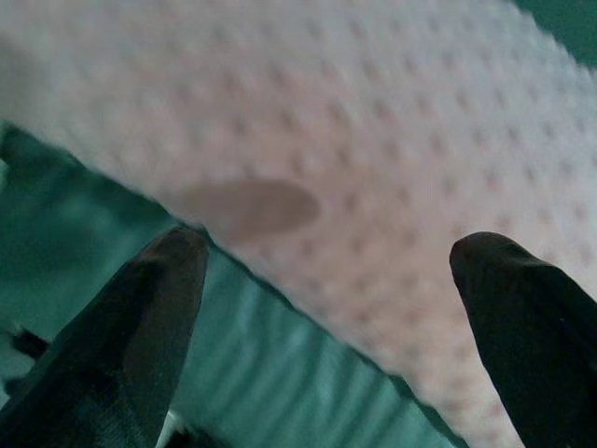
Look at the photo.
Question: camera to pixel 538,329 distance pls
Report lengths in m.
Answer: 0.069 meters

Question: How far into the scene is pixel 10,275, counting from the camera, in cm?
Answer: 20.0 centimeters

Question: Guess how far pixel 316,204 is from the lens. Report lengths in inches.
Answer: 6.1 inches

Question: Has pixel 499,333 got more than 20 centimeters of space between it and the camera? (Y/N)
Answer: N

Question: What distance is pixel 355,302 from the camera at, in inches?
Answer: 6.9 inches

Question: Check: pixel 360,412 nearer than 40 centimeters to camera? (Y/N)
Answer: Y

